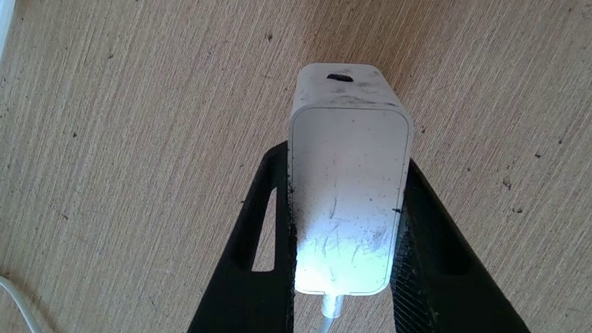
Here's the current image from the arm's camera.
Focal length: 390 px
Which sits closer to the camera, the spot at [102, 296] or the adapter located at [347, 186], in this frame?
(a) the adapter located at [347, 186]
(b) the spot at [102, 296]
a
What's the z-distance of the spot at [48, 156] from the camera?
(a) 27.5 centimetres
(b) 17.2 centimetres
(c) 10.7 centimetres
b
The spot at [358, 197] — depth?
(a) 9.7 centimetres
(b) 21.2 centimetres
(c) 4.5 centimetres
a
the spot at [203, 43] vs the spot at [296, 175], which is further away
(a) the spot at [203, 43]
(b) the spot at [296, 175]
a
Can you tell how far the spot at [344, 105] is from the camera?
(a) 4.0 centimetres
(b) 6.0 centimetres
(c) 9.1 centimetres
c
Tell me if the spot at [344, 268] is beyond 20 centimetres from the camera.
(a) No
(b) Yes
a
